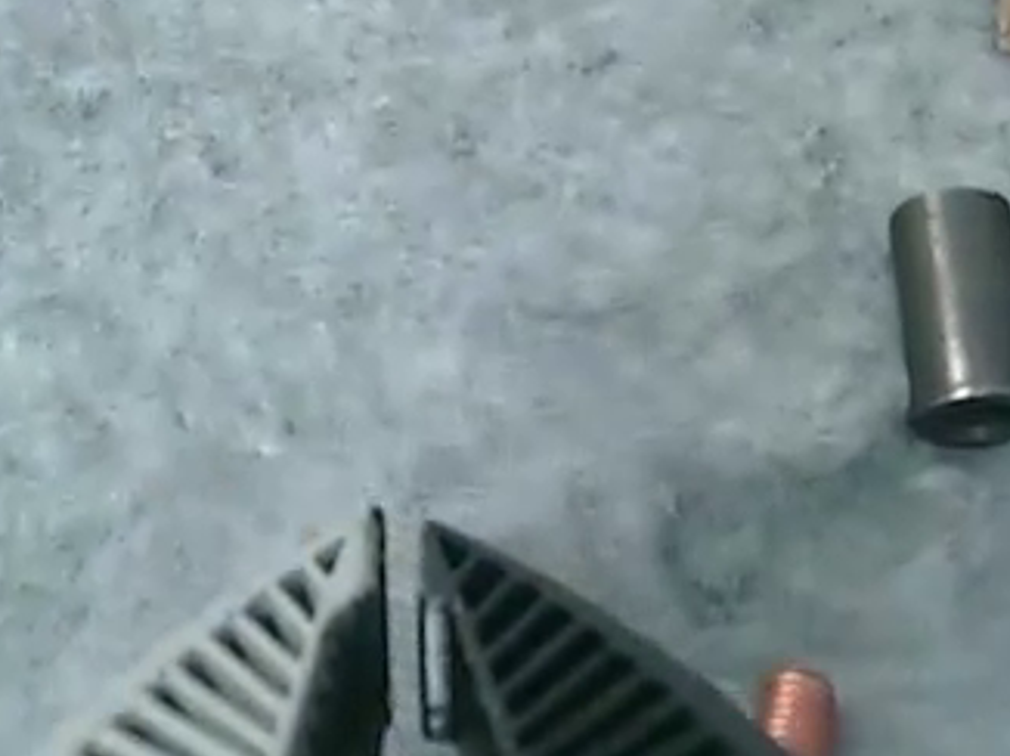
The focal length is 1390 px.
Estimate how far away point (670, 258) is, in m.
0.182
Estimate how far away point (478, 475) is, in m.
0.167
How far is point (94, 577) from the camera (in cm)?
15.9
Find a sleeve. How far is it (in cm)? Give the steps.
Position in the image: (968, 320)
Edge pixels: (940, 189), (982, 446)
Apparent size = √((982 − 940)² + (446 − 189)²) = 260 px
Physical size ≈ 3.4 cm
Depth = focal length × physical size / apparent size = 1390 × 3.4 / 260 = 18.2 cm
